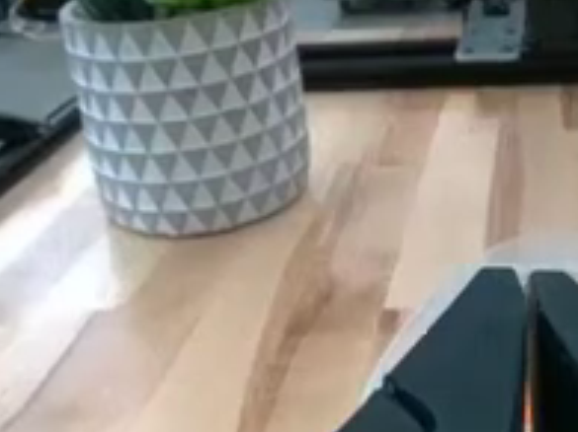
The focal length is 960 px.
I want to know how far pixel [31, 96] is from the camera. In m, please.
about 3.502m
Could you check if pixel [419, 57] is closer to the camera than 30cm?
no
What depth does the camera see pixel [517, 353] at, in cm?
about 8.2cm
